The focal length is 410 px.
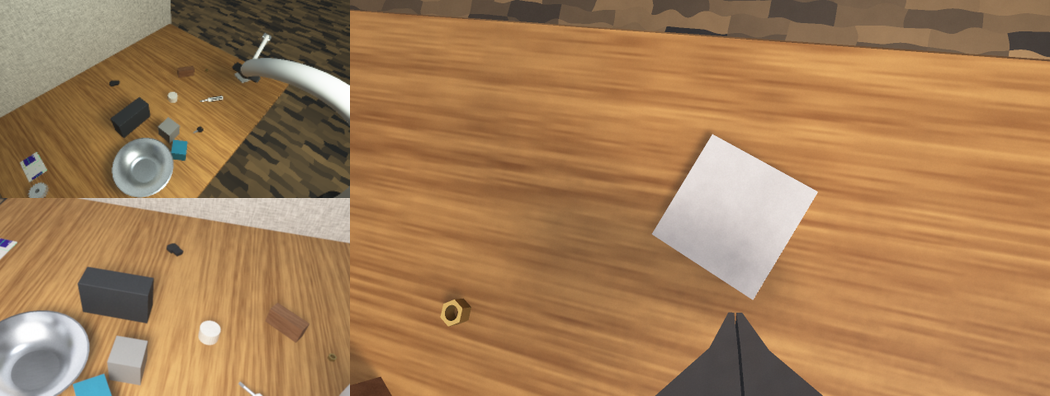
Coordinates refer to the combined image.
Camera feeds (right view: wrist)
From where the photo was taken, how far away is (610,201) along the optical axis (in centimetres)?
22.3

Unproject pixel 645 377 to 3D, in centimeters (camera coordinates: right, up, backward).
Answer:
(-2.7, -8.9, -20.5)

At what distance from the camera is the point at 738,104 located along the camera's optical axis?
21.5 cm

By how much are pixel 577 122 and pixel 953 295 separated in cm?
20.8

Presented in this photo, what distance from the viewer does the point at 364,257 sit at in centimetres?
25.3

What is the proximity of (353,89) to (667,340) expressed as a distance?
26.9 cm

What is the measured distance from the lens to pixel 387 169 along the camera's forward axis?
0.849 ft

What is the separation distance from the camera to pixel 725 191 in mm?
204

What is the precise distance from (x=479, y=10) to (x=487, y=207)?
1.383 m

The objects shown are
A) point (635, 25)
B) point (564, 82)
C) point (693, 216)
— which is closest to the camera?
point (693, 216)

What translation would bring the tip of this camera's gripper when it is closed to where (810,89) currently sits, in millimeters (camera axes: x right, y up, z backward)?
(43, 98, -61)

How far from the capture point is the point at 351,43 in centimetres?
28.2

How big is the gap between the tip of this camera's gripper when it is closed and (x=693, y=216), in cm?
6.9

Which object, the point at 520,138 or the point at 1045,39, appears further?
the point at 1045,39

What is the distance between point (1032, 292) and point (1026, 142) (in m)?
0.066

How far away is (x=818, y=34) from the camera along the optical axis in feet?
3.522

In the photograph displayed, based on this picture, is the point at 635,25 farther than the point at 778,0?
Yes

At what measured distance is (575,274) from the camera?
0.221 metres

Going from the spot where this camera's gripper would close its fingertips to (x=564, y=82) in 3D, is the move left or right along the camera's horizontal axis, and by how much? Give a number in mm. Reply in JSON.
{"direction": "left", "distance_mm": 92}

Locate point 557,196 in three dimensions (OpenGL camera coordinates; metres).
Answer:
(-0.080, 0.001, -0.230)

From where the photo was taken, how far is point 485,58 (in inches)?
10.05

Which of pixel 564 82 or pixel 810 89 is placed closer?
pixel 810 89

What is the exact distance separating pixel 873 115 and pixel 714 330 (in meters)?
0.130

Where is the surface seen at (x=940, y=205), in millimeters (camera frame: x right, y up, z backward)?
(110, -4, -187)

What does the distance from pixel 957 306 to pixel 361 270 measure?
0.328m

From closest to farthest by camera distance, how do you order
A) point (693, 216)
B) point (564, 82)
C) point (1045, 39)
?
point (693, 216), point (564, 82), point (1045, 39)
